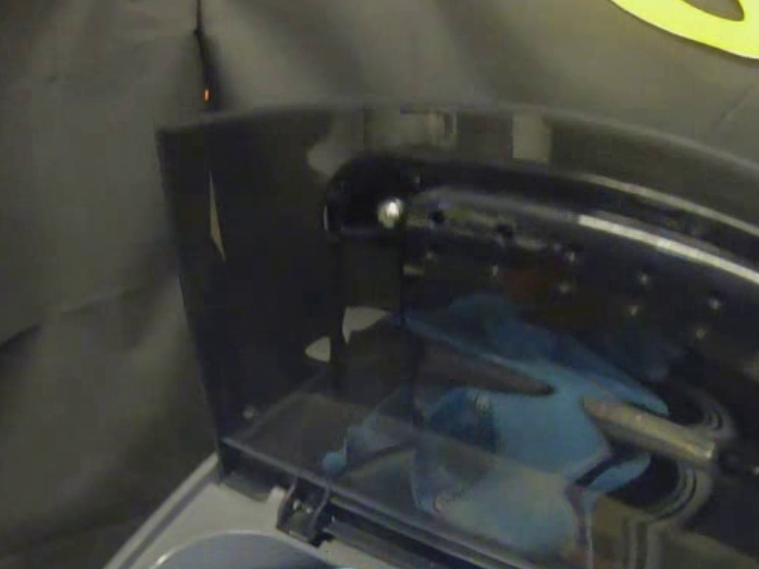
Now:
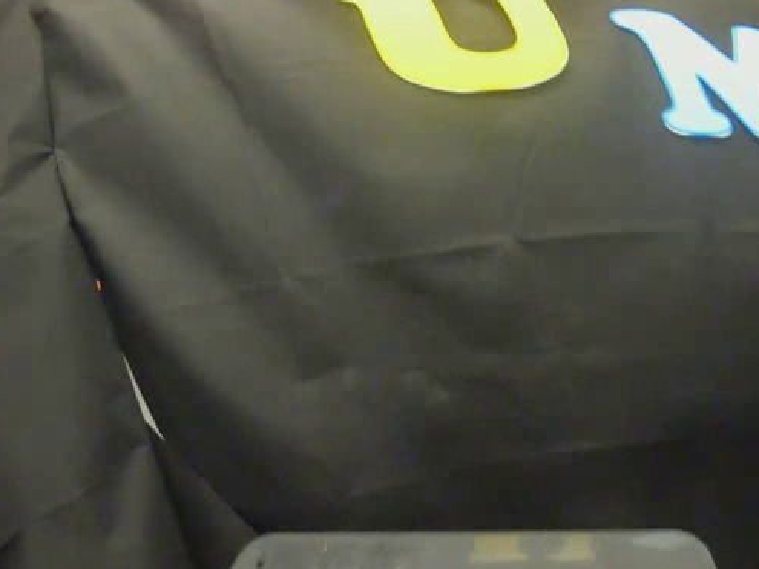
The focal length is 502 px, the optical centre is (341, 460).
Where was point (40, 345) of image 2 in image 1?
[121, 137]
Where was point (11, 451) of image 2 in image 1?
[52, 242]
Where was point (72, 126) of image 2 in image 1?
out of view
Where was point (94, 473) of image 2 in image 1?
[137, 281]
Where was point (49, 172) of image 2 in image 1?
out of view
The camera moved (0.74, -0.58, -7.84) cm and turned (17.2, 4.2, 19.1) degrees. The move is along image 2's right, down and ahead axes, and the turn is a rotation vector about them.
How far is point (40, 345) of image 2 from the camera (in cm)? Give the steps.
Match in image 1: (121, 137)
Lens distortion: too large to triangulate
Estimated depth: about 59.2 cm
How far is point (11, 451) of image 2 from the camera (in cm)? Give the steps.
Match in image 1: (52, 242)
Lens distortion: too large to triangulate
Estimated depth: about 57.6 cm
